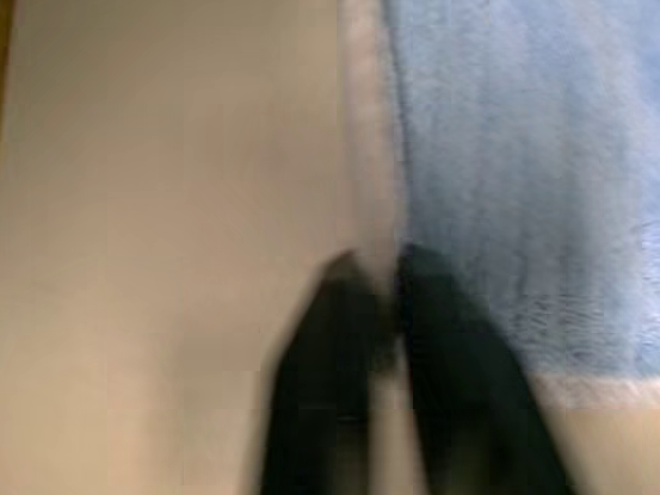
Give me the range from the camera to the point at x=105, y=242.
10.0 centimetres
Estimate the camera's range to the point at x=278, y=384.
6.8 centimetres
Distance of the point at x=596, y=224 from the lens?
10.6 centimetres
I need to know if the point at x=375, y=7 is closer than 21 centimetres to the camera.
yep
depth from camera for the point at x=369, y=148
10.2 centimetres
